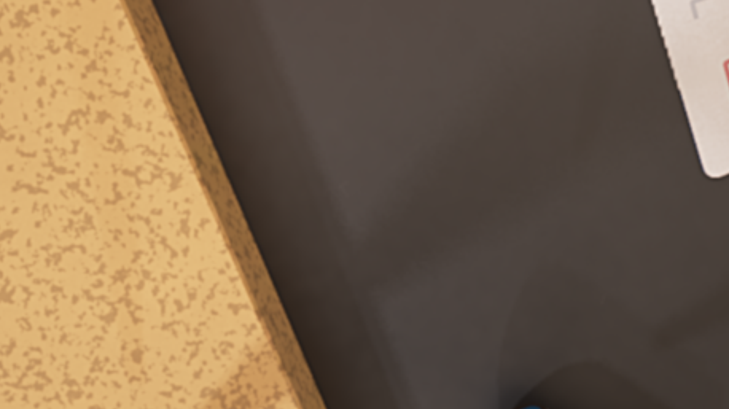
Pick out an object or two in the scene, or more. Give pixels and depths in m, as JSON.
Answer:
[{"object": "box", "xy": [56, 222], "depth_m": 0.149}]

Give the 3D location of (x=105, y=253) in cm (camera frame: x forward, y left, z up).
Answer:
(15.0, 5.9, -1.1)

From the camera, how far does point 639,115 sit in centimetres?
16.7

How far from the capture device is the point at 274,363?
156 mm

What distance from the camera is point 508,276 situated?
0.576 feet

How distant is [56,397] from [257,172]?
71 mm

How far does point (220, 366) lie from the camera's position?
156mm

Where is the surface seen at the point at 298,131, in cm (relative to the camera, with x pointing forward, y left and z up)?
(16.7, 1.7, 1.9)

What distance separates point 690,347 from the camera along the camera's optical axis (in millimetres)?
180

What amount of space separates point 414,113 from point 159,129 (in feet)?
0.20

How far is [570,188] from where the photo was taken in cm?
17.0

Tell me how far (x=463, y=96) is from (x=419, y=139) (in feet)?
0.05

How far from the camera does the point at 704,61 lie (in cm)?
16.3

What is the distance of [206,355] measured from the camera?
15.6 centimetres
